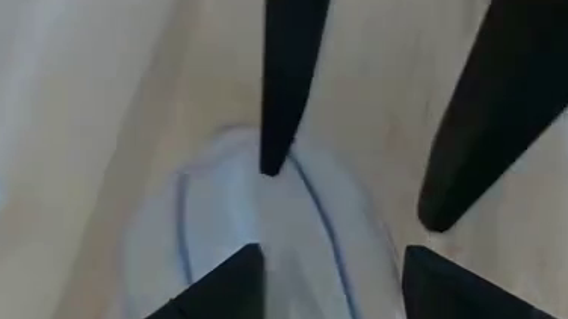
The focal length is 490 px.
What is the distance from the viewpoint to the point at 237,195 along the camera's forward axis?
0.498ft

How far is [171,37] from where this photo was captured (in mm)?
165

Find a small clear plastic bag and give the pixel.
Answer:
[301, 256]

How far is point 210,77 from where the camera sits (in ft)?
0.531

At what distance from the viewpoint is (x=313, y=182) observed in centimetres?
15.5

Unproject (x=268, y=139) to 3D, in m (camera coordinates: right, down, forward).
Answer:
(-0.003, -0.004, 0.090)

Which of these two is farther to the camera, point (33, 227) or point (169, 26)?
point (169, 26)

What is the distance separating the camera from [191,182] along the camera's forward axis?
15.2 centimetres

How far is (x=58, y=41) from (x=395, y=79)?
112mm

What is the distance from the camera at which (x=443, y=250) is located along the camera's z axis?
0.497ft

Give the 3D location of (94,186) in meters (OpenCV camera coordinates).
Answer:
(-0.058, 0.008, 0.149)

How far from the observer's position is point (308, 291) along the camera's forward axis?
0.145 meters

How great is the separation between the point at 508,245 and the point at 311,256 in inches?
2.48

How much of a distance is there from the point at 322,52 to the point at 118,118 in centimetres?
7.0

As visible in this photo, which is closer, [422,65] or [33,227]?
[33,227]

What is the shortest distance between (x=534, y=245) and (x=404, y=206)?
0.144ft

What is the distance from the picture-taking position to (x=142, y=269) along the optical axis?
0.471 ft
